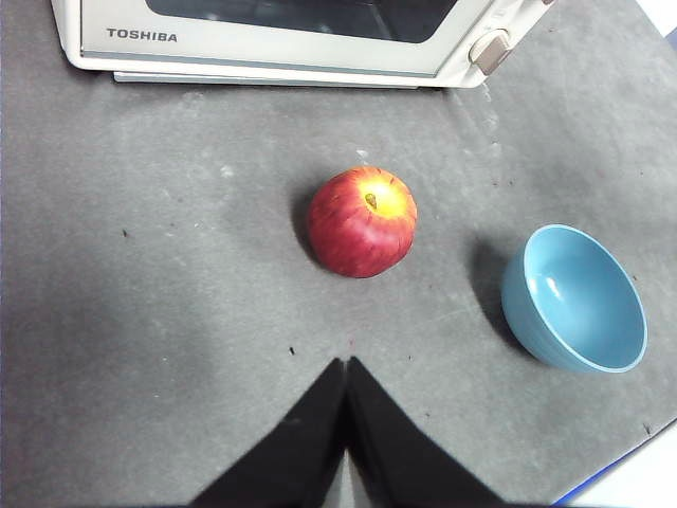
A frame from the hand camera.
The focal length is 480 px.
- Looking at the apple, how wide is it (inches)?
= 3.0
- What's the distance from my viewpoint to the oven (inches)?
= 13.9
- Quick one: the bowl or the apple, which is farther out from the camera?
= bowl
